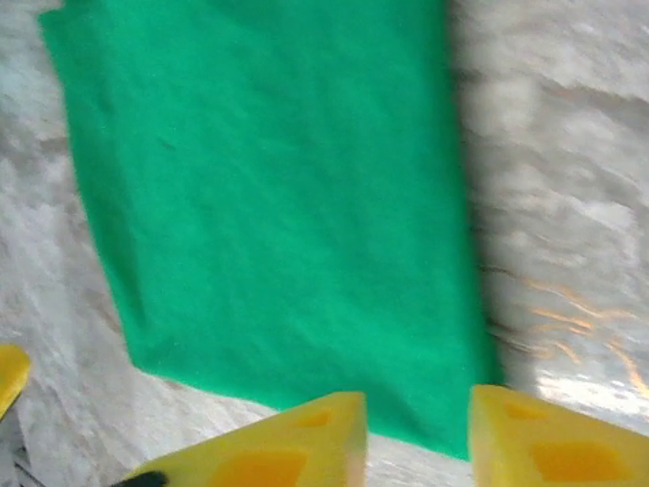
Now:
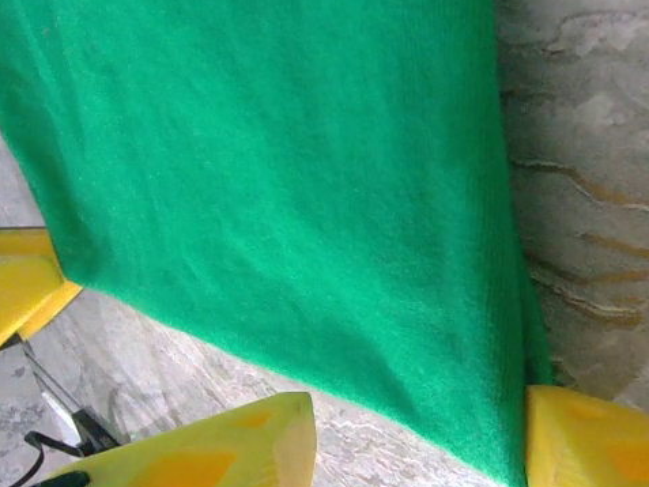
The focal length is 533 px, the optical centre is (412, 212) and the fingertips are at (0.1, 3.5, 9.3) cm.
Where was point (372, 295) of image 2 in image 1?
[393, 350]
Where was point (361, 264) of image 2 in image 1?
[388, 329]
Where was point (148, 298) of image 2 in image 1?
[211, 374]
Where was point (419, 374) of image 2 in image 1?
[426, 400]
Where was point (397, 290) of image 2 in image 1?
[412, 344]
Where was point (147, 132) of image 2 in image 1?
[235, 249]
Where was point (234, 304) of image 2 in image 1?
[290, 369]
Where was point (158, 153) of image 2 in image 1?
[243, 263]
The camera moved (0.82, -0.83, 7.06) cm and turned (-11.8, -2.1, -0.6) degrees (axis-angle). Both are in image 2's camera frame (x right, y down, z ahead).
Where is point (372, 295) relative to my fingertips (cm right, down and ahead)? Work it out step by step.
In image 1: (393, 350)
Lens distortion: small
Without the rotation = (393, 350) rotated by (11.8, 2.1, 0.6) degrees = (412, 237)
Disparity in y = 237 - 295 = -58 px
Pixels from centre = 237 - 212 = 25 px
Depth = (focal length * move down - pixels from centre * move ahead) / disparity = (533 * (-0.83) - 25 * 7.06) / (-58) = (-442.39 - 176.5) / (-58) = -618.89 / (-58) = 10.7 cm
Right of the camera = (x - centre x) * depth / focal length = (372 - 412) * 10.7 / 533 = -0.8 cm
Down from the camera = (y - centre y) * depth / focal length = (295 - 212) * 10.7 / 533 = 1.7 cm
Offset = (right, down, depth) - fingertips = (-0.8, 1.7, 10.7) - (0.1, 3.5, 9.3) = (-0.9, -1.8, 1.4) cm
Between the fingers? no
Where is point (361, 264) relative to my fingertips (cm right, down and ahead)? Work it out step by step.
In image 1: (388, 329)
Lens distortion: small
Without the rotation = (388, 329) rotated by (11.8, 2.1, 0.6) degrees = (407, 217)
Disparity in y = 217 - 264 = -47 px
Pixels from centre = 217 - 212 = 5 px
Depth = (focal length * move down - pixels from centre * move ahead) / disparity = (533 * (-0.83) - 5 * 7.06) / (-47) = (-442.39 - 35.3) / (-47) = -477.69 / (-47) = 10.2 cm
Right of the camera = (x - centre x) * depth / focal length = (361 - 412) * 10.2 / 533 = -1.0 cm
Down from the camera = (y - centre y) * depth / focal length = (264 - 212) * 10.2 / 533 = 1.0 cm
Offset = (right, down, depth) - fingertips = (-1.0, 1.0, 10.2) - (0.1, 3.5, 9.3) = (-1.1, -2.5, 0.9) cm
Between the fingers? no
